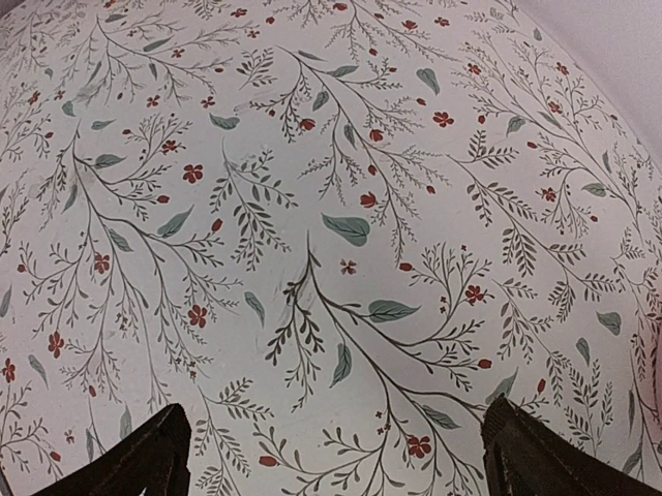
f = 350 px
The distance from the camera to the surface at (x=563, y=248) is 9.2 inches.
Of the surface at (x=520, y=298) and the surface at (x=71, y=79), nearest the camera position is the surface at (x=520, y=298).
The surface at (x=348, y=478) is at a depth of 7.2 inches.
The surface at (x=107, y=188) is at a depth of 9.3 inches.
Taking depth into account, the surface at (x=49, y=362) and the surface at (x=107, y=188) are 5.6 inches apart.
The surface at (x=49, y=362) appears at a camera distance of 7.6 inches.
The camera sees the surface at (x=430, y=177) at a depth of 9.7 inches.
